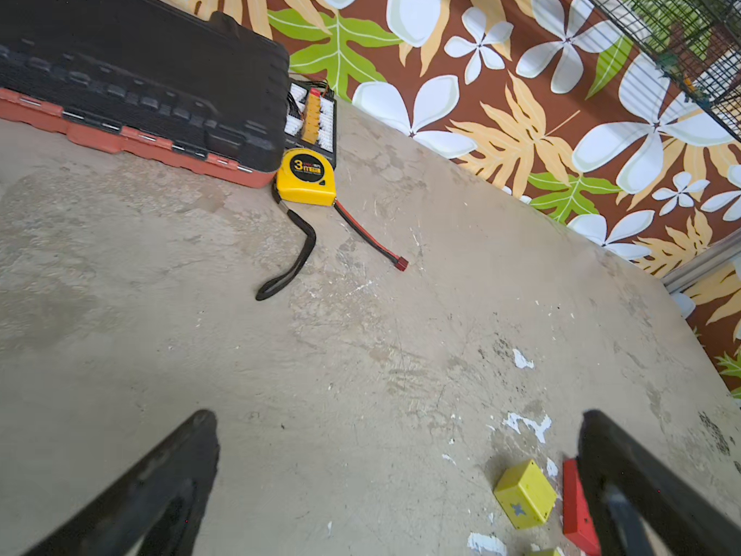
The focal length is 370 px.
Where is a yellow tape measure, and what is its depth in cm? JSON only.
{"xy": [304, 176], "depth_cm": 36.0}
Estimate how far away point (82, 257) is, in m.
0.236
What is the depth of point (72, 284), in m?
0.224
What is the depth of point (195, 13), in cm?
51.5
